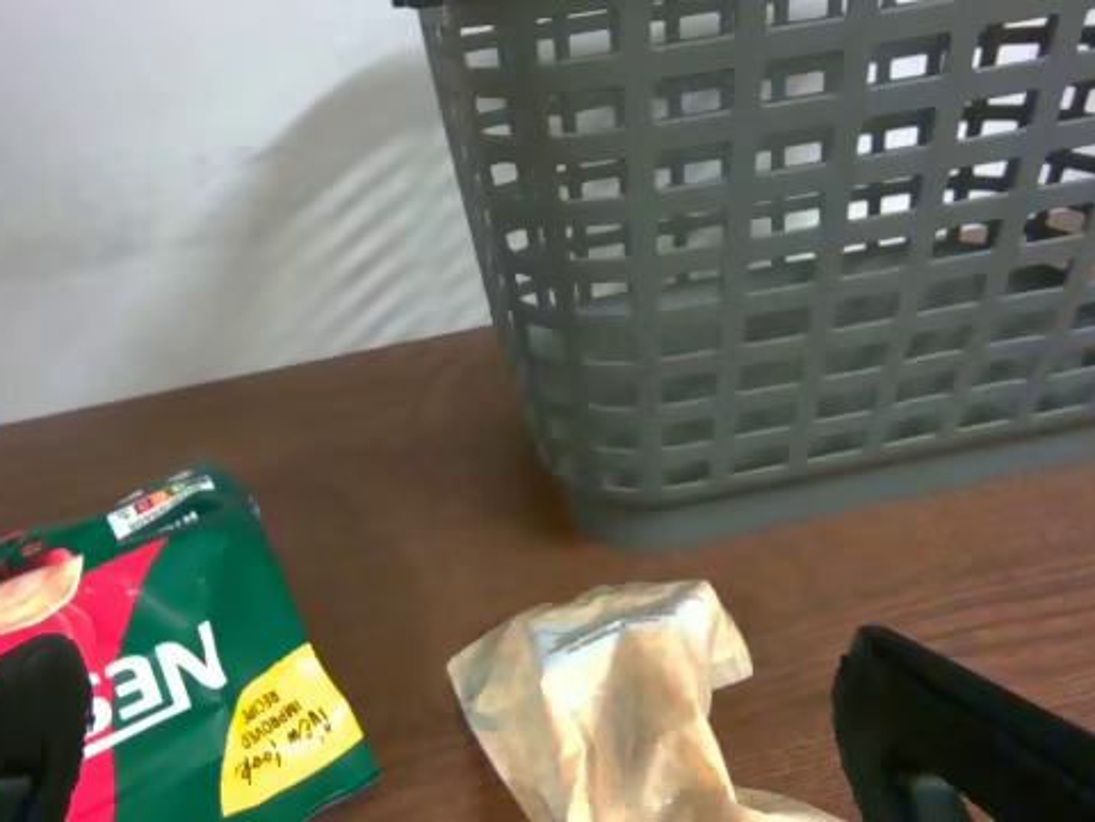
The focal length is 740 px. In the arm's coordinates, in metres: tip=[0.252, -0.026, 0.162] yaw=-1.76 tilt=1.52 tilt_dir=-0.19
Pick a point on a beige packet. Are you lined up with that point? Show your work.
Beige packet: pixel (628, 695)
Going straight down, the gripper lands: below the image
Gap right in the image ~ 0.032 m
Gap up in the image ~ 0.098 m
Image right, in the arm's axes = (cos(yaw), sin(yaw)) = (cos(-1.76), sin(-1.76)) = (-0.188, -0.982)
Image up, in the arm's axes = (-sin(yaw), cos(yaw)) = (0.982, -0.188)
Move = gap right * image right + gap up * image up = 0.032 * (-0.188, -0.982) + 0.098 * (0.982, -0.188) = (0.090, -0.050) m
New position = tip + move = (0.252, -0.026) + (0.090, -0.050) = (0.342, -0.076) m
Distance to move = sqrt(0.090**2 + (-0.050)**2) = 0.103 m
Lined up (within 0.02 m)? 0.103 >= 0.02, so no
